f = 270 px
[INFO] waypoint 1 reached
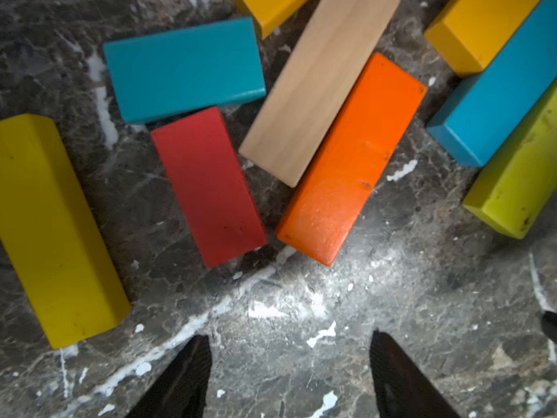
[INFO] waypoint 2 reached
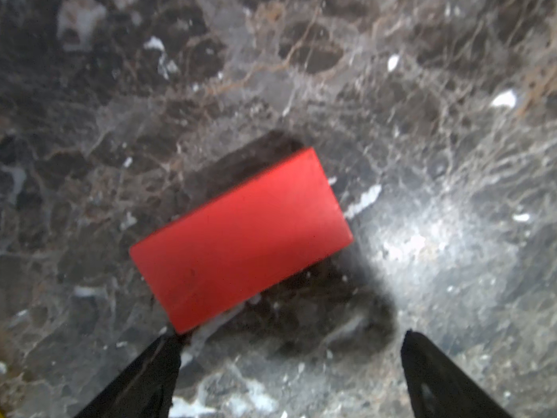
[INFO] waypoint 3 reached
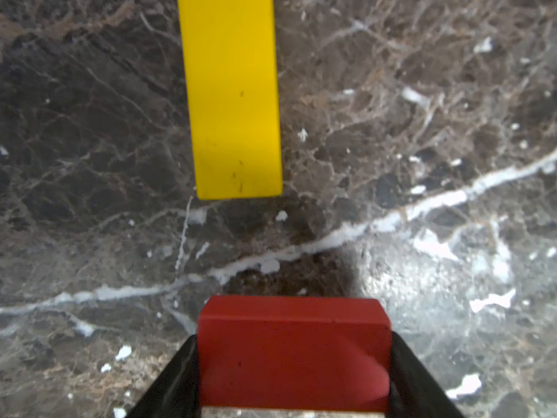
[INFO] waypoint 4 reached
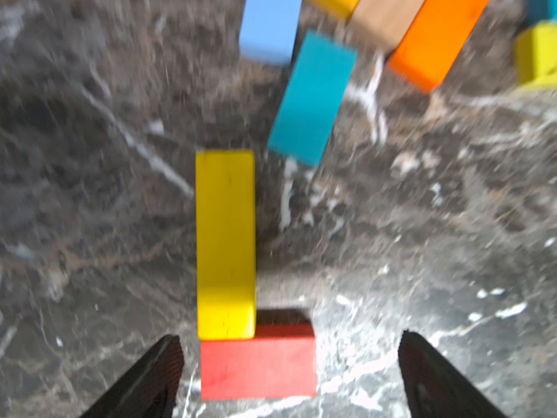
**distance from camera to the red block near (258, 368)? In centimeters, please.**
14.2 cm.

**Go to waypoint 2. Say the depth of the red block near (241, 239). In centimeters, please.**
7.8 cm.

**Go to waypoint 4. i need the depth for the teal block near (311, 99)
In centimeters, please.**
13.6 cm.

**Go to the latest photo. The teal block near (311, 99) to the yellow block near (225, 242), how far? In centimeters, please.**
8.3 cm.

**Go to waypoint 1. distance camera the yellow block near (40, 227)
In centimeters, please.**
11.3 cm.

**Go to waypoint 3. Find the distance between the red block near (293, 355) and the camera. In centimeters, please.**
8.4 cm.

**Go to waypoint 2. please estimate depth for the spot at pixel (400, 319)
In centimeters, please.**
10.2 cm.

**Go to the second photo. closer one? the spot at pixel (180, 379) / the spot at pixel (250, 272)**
The spot at pixel (250, 272).

